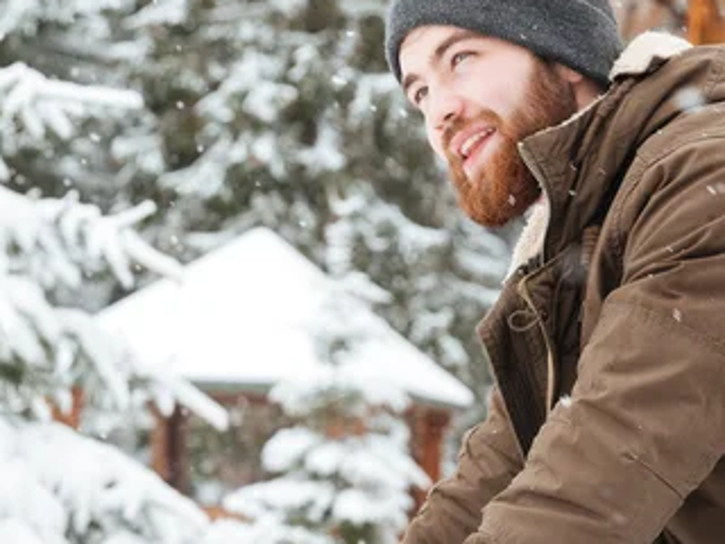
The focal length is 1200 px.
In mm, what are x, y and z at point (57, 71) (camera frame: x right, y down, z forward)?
(-4606, -3039, 18008)

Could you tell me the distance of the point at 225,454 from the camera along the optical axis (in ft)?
54.0

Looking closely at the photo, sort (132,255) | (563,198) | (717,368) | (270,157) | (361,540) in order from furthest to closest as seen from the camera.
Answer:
1. (270,157)
2. (361,540)
3. (132,255)
4. (563,198)
5. (717,368)

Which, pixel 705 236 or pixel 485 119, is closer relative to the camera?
pixel 705 236

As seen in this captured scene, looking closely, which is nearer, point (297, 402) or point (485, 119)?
point (485, 119)

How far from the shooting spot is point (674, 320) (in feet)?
4.51

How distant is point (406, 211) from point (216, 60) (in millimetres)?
4001

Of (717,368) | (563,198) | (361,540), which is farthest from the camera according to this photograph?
(361,540)

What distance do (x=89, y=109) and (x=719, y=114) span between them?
3.69 metres

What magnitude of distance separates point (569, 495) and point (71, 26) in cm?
1831

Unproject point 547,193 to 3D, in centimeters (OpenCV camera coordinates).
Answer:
(27, -11, 180)

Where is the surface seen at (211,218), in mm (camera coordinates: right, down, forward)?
(-2438, -864, 19380)

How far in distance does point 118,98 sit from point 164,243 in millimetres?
15081

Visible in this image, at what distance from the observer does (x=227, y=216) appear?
1924 cm

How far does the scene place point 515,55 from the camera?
82.1 inches

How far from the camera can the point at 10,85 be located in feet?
13.6

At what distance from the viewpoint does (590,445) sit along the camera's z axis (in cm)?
134

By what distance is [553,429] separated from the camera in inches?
54.4

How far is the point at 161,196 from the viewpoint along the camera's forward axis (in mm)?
19227

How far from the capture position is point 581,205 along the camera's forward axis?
1.79m

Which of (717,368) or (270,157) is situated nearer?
(717,368)

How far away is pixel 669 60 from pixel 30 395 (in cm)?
278

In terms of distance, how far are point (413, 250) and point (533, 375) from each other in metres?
17.1
